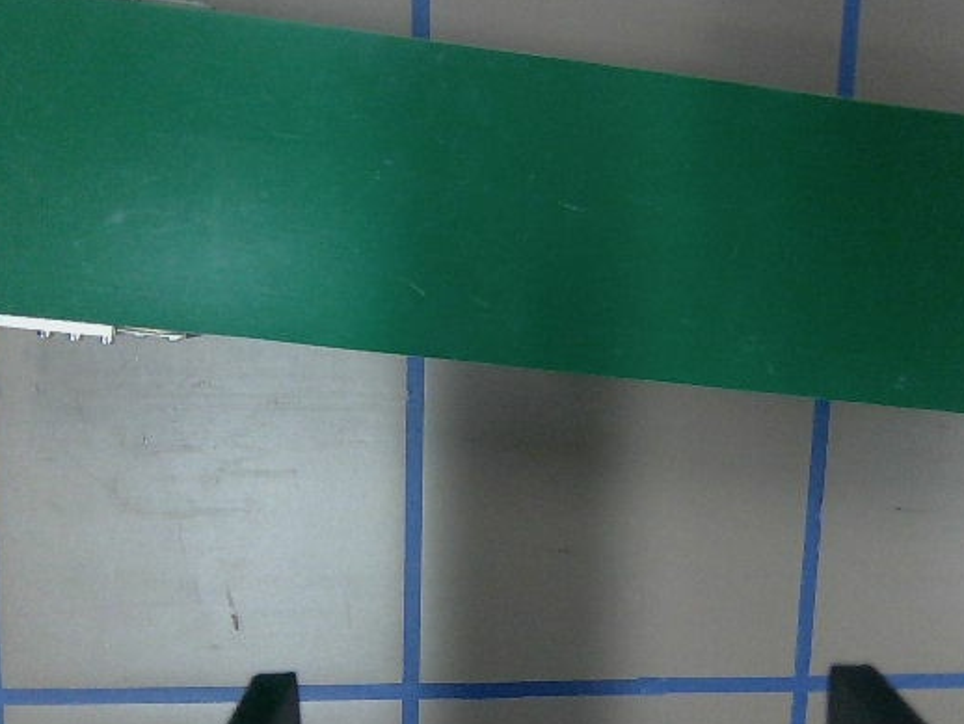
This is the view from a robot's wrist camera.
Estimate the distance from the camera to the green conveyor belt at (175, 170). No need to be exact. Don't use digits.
Four hundred five millimetres
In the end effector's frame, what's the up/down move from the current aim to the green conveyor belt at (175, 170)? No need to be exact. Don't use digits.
Up one hundred twenty-nine millimetres
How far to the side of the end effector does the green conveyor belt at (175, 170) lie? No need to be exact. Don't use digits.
Left one hundred sixty millimetres
